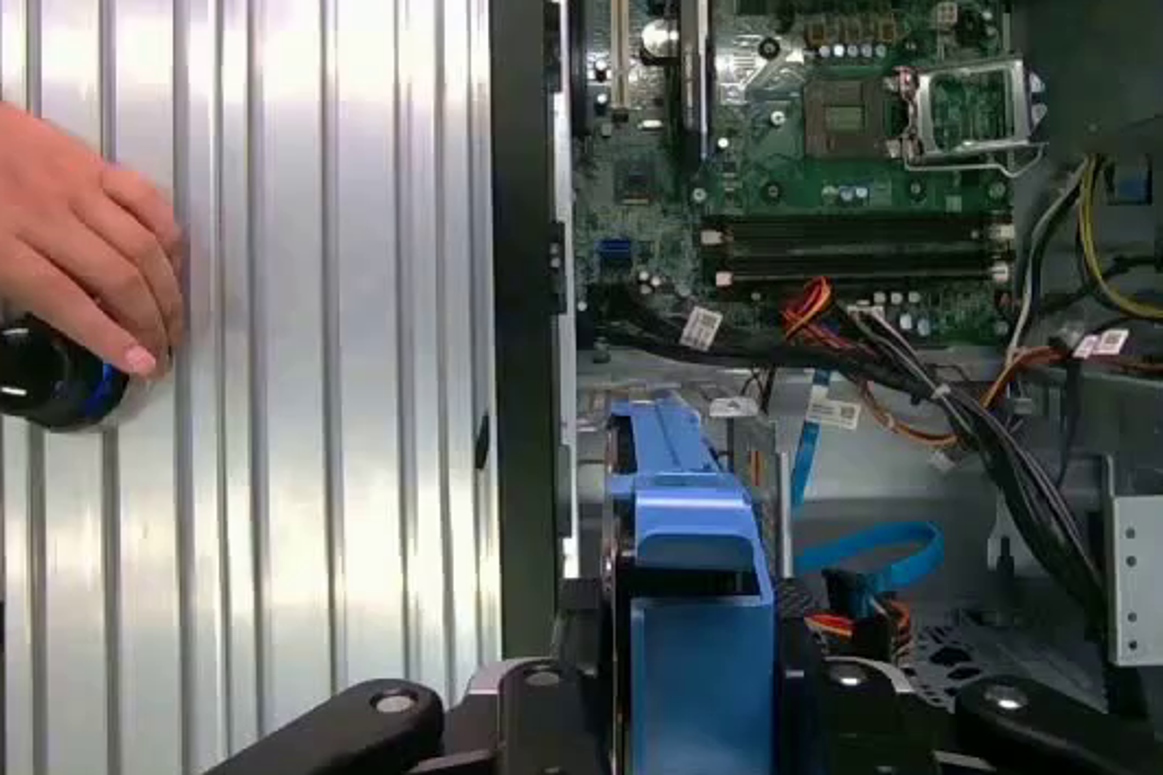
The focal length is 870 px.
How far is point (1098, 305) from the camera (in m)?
0.456
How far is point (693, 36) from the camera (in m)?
0.380
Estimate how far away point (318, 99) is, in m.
0.469
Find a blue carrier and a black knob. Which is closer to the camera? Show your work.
Blue carrier: pixel (693, 614), depth ≈ 12.3 cm
Black knob: pixel (33, 373), depth ≈ 41.1 cm
Compare the depths: 12.3 < 41.1
Closer: blue carrier
